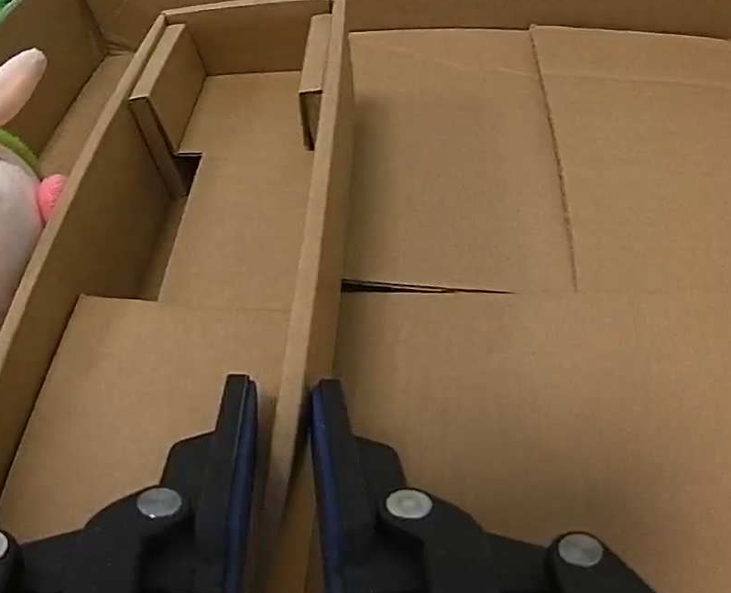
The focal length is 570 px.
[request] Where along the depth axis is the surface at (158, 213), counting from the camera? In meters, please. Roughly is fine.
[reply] About 0.19m.
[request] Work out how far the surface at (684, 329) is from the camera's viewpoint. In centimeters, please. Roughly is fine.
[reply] The surface at (684, 329) sits about 16cm away.
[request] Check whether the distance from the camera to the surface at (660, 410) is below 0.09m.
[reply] no
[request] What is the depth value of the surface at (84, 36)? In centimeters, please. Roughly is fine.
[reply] I'd say 26cm.
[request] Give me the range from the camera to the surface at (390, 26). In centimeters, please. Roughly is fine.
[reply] About 27cm.
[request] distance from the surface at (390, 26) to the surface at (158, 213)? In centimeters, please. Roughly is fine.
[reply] The distance is about 16cm.
